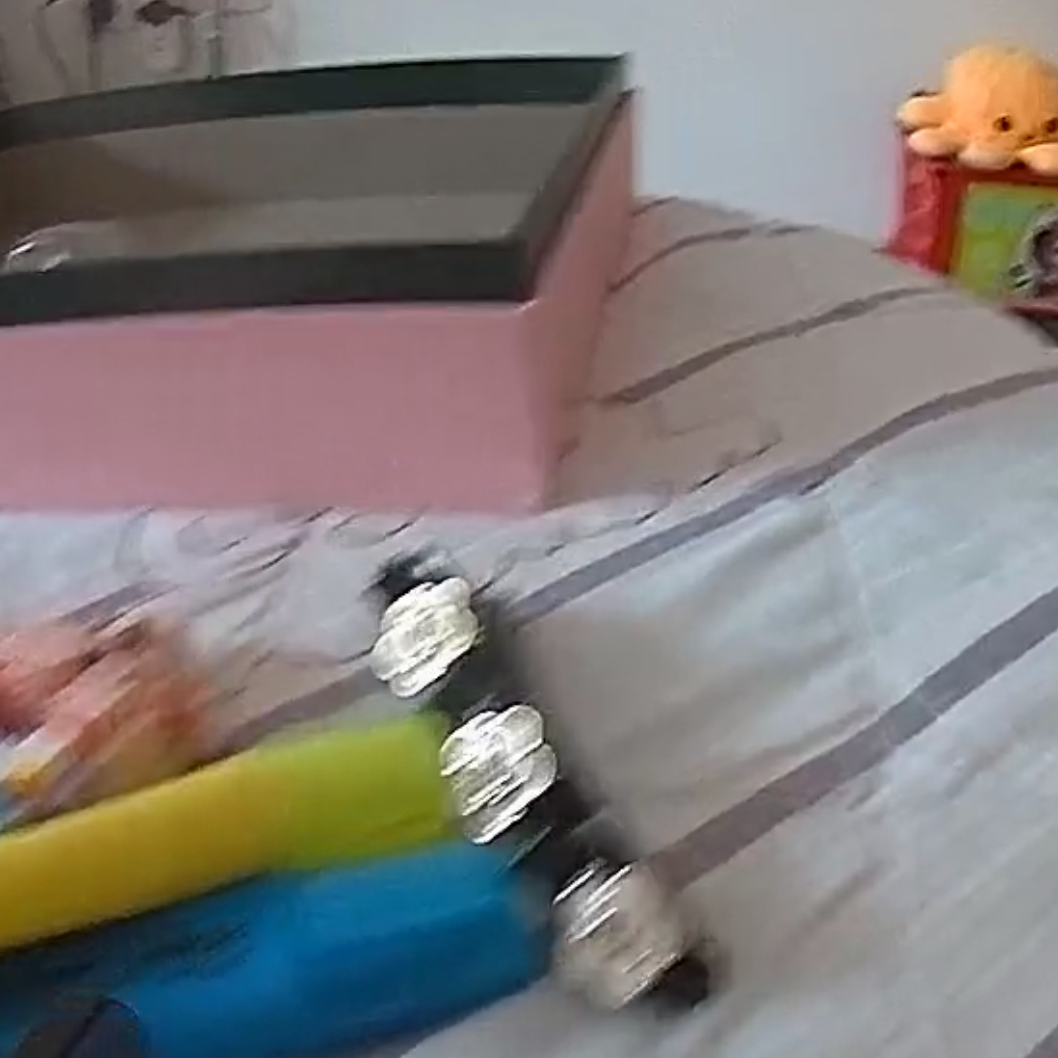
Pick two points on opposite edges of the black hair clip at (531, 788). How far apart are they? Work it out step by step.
Physical size ≈ 1.7 cm
Edges: (465, 831), (570, 765)
Size in the image = √((570 − 465)² + (831 − 765)²) = 124 px
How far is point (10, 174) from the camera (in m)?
0.43
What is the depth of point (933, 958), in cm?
15.3
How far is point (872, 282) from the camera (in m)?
0.35
